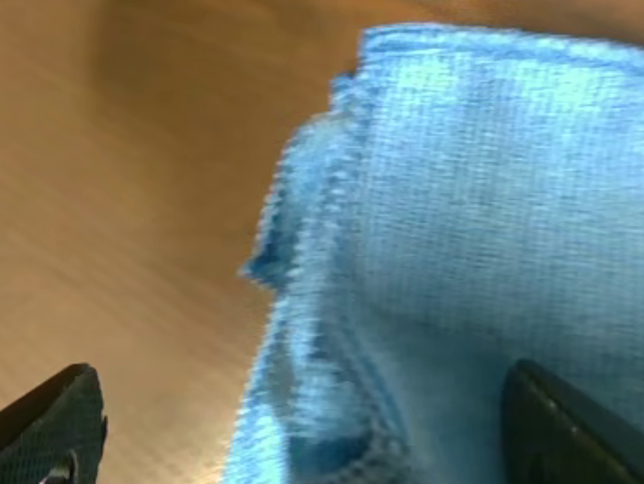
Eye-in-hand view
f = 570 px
Operator: Give me the range from the camera to the cloth near (x=564, y=202). Give it in centimetres. Round it.
Robot: Measured from the camera, the cloth near (x=564, y=202) is 12 cm away.
Operator: Up or down in my own frame, to aim at the cloth near (x=564, y=202)?
Robot: In my own camera frame, to point at the cloth near (x=564, y=202) I have to go up.
Operator: For alignment with the cloth near (x=564, y=202), what lateral step should the arm take (centimetres)? Round it.
Robot: The lateral shift required before the jaws line up with the cloth near (x=564, y=202) is 6 cm right.
